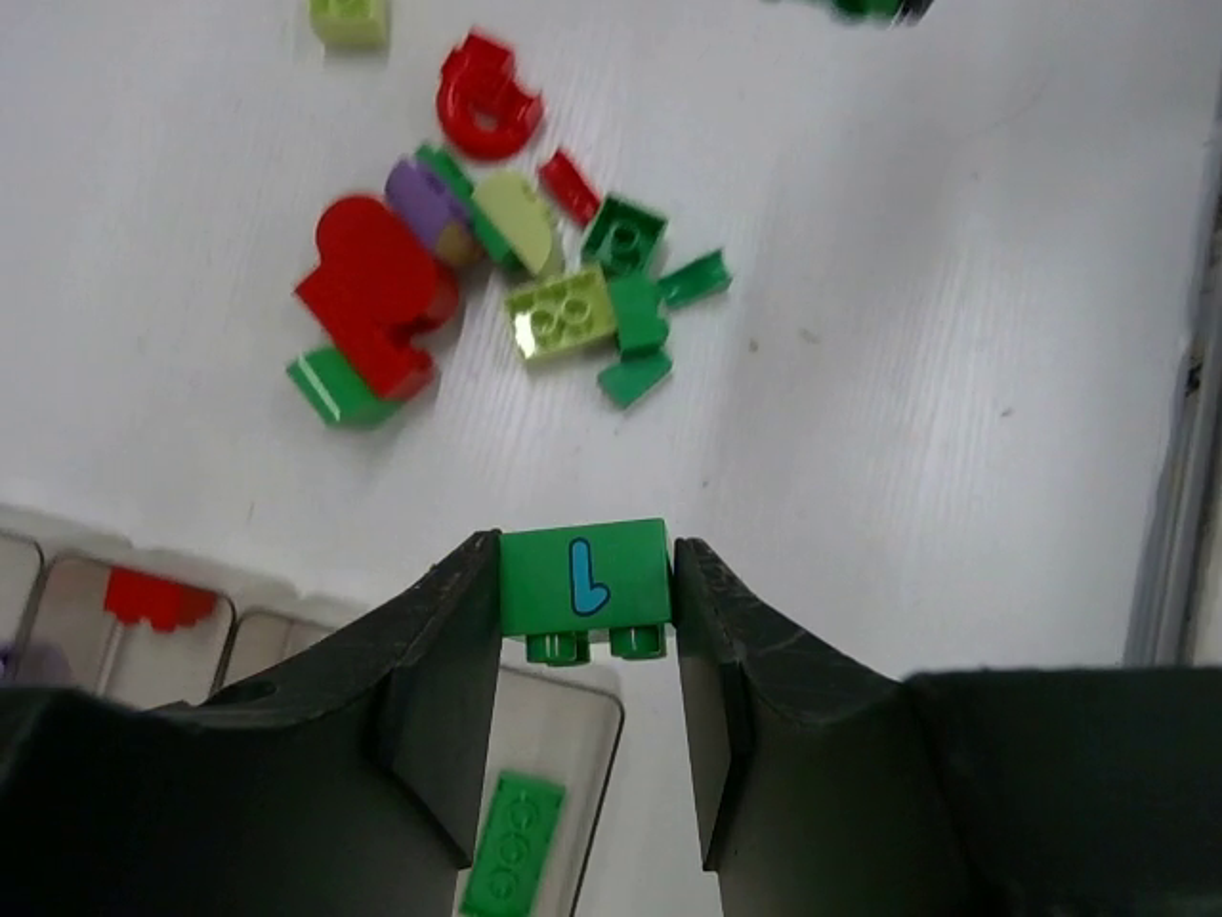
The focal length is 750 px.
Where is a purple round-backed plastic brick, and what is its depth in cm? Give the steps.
Position in the image: (417, 195)
Endpoints: (393, 169), (444, 226)
Span in the image = sqrt((444 - 393)^2 + (226 - 169)^2) = 76 px
Actual span ≈ 3.2 cm
Depth = focal length * actual span / span in the image = 750 * 3.2 / 76 = 31.6 cm
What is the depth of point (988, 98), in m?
0.38
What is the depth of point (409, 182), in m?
0.30
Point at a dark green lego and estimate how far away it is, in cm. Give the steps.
Position in the image: (579, 583)
Endpoints: (580, 525), (589, 645)
Span in the image = sqrt((589 - 580)^2 + (645 - 525)^2) = 120 px
Actual span ≈ 2.2 cm
Depth = focal length * actual span / span in the image = 750 * 2.2 / 120 = 13.8 cm
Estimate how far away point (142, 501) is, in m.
0.35
